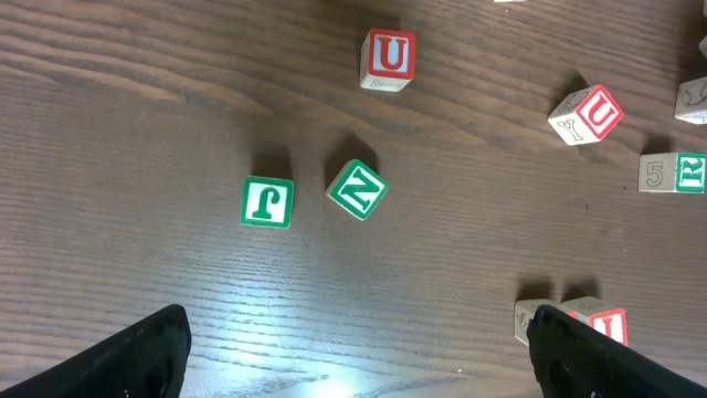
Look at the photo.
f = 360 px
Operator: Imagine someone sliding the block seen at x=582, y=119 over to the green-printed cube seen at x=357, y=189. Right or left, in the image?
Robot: left
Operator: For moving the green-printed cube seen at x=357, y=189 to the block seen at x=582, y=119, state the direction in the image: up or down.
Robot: up
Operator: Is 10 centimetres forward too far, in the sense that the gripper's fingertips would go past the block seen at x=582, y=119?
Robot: no
